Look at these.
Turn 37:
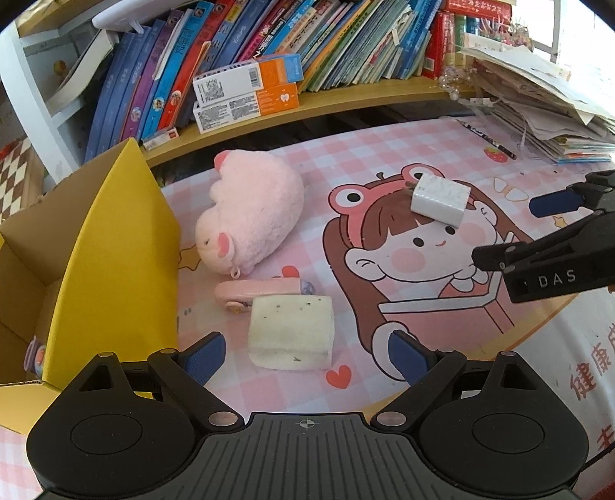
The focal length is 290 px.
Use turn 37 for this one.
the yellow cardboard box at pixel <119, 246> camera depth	156 mm
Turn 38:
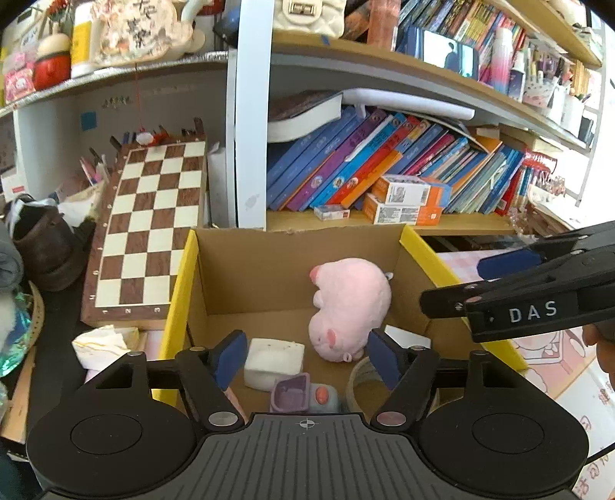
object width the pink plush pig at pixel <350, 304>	71 mm
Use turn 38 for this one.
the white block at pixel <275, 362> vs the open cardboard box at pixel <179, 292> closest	the open cardboard box
